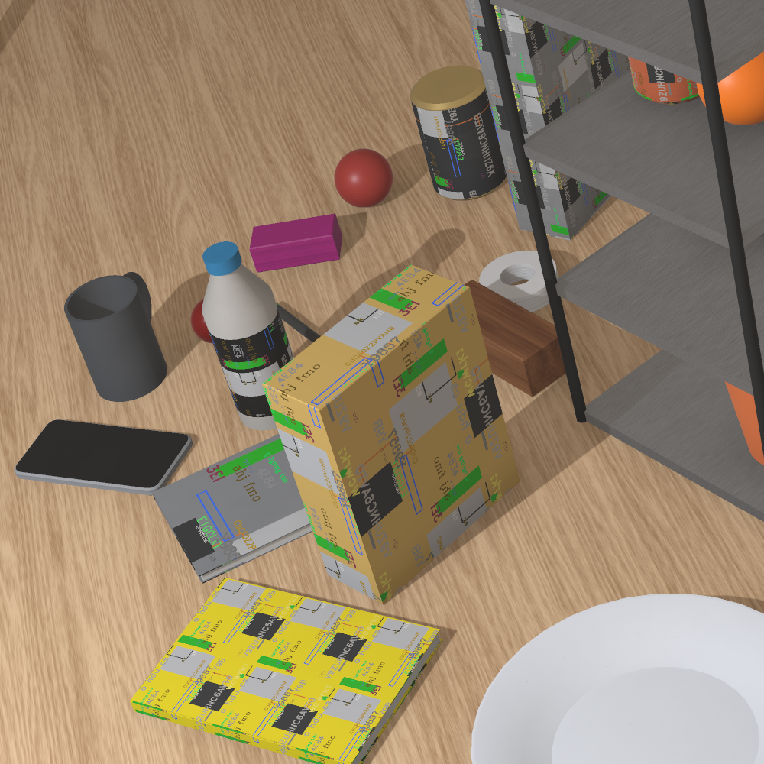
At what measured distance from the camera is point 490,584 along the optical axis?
1621 mm

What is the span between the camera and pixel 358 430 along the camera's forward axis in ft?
5.076

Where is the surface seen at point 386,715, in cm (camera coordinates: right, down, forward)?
(0.3, 24.0, 153.4)

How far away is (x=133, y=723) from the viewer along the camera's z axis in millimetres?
1595

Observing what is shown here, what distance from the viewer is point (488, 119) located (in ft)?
6.543

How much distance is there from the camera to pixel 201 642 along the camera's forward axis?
64.13 inches

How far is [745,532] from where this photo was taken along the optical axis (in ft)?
5.250

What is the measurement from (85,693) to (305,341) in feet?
1.406

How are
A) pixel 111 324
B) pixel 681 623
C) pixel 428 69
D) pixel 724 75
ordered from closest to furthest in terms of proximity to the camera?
pixel 724 75 → pixel 681 623 → pixel 111 324 → pixel 428 69

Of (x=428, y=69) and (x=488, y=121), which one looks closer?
(x=488, y=121)

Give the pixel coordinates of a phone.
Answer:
[104,457]

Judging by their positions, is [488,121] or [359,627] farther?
[488,121]

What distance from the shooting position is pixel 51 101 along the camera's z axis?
238.5cm

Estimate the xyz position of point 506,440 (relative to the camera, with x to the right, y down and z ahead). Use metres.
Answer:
(0.098, 0.046, 1.674)

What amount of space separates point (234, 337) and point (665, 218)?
1.440 feet

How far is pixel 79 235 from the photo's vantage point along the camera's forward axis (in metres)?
2.150

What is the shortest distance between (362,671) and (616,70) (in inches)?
26.08

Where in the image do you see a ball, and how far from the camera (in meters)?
(363, 178), 2.027 meters

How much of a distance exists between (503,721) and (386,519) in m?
0.194
